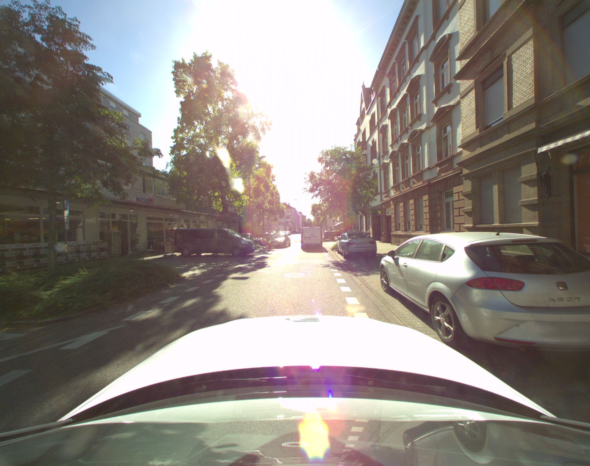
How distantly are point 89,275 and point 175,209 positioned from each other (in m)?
14.7

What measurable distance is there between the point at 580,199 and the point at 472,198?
11.4ft

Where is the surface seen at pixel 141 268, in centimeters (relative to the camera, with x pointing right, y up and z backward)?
(-482, -111, -677)

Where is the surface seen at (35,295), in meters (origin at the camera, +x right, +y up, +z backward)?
(-5.56, -1.33, -4.66)

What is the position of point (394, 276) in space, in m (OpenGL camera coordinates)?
(2.10, -0.98, -4.86)

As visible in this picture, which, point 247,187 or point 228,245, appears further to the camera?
point 247,187

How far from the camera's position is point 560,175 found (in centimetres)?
649

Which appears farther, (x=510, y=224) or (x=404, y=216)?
(x=404, y=216)

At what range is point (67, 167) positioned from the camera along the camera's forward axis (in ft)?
19.3

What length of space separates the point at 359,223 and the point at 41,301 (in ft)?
108

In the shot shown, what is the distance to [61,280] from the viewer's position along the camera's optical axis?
5.76 metres

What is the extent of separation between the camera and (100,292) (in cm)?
525

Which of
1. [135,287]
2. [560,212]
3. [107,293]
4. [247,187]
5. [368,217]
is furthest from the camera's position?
[368,217]

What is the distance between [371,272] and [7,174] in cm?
1133

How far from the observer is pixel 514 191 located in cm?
809

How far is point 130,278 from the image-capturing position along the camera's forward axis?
603cm

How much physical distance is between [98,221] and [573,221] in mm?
22700

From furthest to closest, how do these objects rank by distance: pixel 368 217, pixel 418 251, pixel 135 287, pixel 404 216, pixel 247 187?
pixel 368 217 > pixel 247 187 > pixel 404 216 > pixel 135 287 > pixel 418 251

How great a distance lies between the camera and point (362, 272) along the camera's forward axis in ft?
26.3

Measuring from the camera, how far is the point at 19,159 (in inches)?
241

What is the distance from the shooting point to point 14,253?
9890mm

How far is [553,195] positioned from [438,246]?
640cm

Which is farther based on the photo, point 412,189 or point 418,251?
point 412,189
